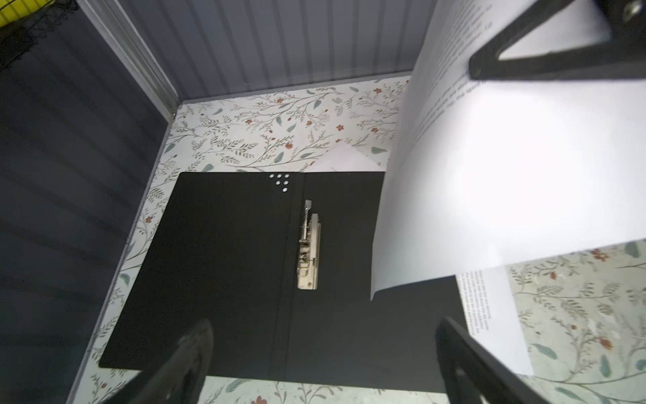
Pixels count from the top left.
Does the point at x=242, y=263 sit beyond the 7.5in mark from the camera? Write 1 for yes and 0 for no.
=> 1
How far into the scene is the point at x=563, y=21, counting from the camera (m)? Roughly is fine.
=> About 0.12m
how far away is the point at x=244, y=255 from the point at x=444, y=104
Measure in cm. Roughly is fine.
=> About 33cm
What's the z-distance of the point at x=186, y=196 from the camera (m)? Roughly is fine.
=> About 0.43m
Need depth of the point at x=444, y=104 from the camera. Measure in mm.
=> About 158mm
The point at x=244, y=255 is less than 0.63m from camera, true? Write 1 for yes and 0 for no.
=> 1
